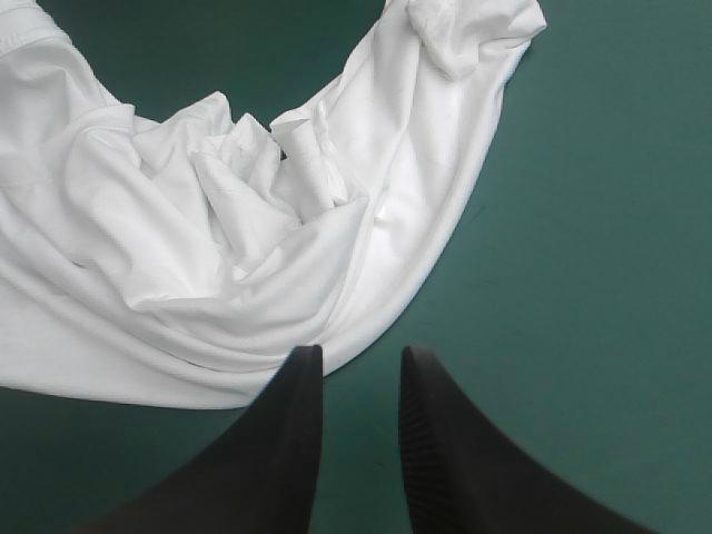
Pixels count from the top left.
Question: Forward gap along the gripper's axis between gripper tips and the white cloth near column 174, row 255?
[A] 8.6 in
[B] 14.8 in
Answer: A

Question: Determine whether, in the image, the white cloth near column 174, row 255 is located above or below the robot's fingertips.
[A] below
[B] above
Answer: B

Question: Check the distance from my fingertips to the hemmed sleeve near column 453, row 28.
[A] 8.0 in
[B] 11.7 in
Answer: B

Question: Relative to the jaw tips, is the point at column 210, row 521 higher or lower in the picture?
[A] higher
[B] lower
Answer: B

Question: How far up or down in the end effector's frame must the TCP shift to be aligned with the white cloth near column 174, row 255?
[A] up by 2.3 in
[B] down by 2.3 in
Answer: B

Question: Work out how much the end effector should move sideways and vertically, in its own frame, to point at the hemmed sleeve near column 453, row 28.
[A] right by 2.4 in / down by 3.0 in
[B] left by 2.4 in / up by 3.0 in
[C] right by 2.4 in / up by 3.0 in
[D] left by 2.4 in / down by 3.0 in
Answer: C

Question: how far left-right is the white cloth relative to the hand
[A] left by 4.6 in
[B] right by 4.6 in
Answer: A

